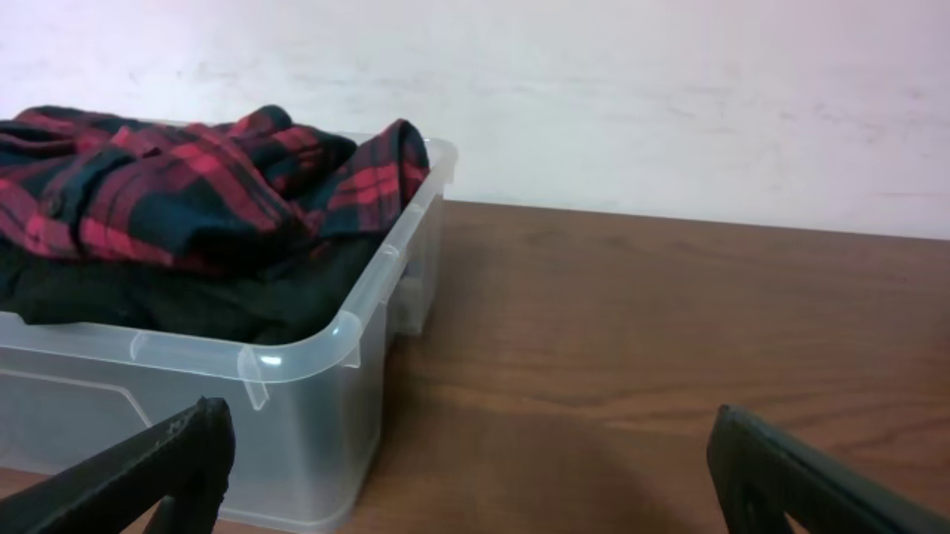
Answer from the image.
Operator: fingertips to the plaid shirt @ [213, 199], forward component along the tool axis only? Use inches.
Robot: 5.5
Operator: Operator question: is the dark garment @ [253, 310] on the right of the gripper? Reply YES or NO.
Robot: NO
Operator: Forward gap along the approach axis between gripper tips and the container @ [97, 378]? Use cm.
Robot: 8.3
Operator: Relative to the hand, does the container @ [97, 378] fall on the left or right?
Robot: left
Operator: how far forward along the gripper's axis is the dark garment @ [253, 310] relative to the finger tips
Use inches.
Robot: 4.3
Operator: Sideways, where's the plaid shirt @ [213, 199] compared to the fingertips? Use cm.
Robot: 11.9 left
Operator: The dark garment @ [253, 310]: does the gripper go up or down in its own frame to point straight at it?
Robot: down
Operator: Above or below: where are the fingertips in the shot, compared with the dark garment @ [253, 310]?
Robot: below
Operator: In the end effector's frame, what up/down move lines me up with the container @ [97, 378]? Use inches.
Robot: 2.0 down
